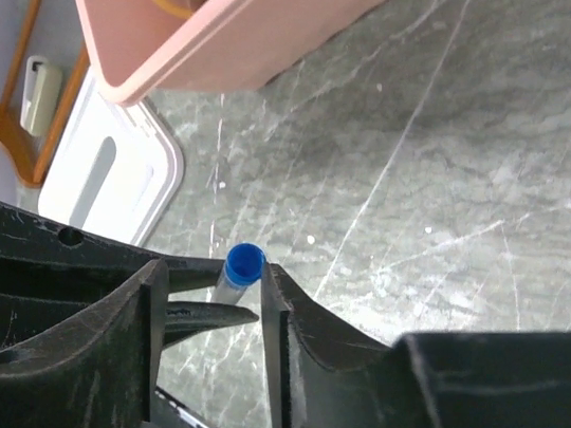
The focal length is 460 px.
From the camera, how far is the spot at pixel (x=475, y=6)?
Estimated at 30.1 centimeters.
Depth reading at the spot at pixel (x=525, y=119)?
Its depth is about 28.9 centimeters.
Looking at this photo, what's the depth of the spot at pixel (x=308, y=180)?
38.6 centimeters.
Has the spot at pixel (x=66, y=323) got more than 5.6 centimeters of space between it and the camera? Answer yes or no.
yes
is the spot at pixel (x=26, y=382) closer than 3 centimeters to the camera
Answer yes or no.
no
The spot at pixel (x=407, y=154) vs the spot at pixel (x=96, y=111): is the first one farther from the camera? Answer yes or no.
no
